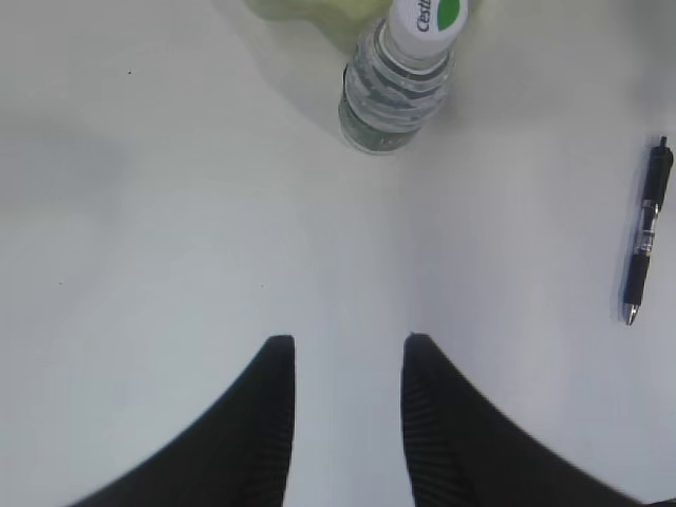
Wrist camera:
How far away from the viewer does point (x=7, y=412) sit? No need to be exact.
0.38 metres.

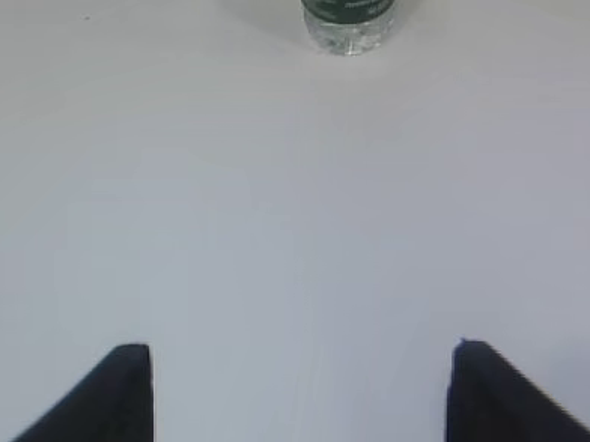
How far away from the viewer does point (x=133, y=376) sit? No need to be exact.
0.11 metres.

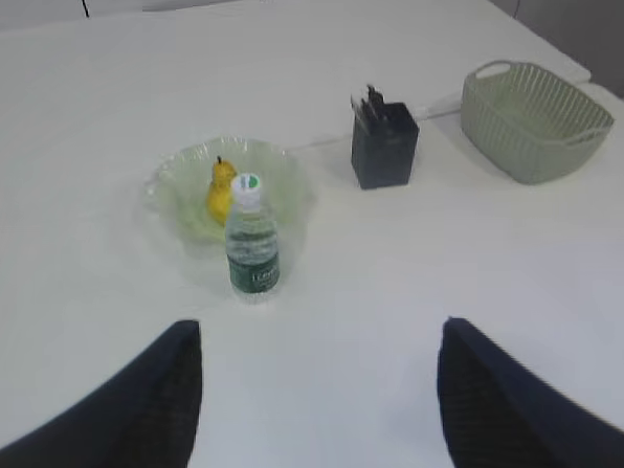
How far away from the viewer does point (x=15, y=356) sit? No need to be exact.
0.58 metres.

